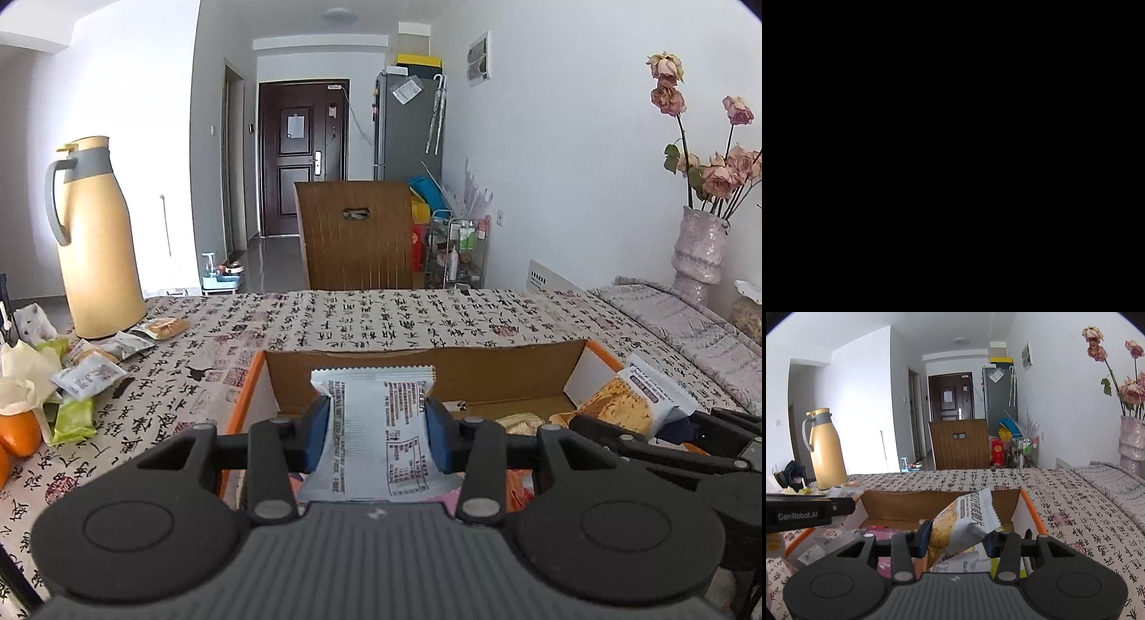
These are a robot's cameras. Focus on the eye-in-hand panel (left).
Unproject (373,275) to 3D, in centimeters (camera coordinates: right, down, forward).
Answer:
(-1.7, -14.4, 118.4)

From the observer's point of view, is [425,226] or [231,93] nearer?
[425,226]

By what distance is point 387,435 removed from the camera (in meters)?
0.12

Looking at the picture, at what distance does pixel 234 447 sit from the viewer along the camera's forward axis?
0.09 metres

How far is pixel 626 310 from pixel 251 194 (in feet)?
13.78

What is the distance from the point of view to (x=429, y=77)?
252.6 centimetres

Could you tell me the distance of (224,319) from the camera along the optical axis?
0.52m

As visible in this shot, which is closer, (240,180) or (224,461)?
(224,461)

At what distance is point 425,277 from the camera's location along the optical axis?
6.818 feet

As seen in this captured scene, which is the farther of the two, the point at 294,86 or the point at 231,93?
the point at 294,86

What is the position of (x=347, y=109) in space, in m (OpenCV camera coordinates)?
(-0.392, -2.677, 4.022)

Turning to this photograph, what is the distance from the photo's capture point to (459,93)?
7.352 ft

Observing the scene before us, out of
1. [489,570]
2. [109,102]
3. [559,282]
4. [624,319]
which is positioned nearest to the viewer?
[489,570]

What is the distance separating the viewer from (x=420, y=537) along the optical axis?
5.1 cm

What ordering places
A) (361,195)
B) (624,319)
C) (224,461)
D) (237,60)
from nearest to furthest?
(224,461) < (624,319) < (361,195) < (237,60)

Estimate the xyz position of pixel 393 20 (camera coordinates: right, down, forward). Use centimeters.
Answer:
(15.8, -316.0, 281.6)

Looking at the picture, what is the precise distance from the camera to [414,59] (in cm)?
253.1

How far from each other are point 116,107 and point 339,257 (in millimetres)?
2455

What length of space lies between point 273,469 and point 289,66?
4.94 metres

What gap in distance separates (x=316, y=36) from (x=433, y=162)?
2.45 m

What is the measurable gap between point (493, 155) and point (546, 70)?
699 mm

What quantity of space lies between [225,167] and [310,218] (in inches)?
105.77

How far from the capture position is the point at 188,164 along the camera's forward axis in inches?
84.47
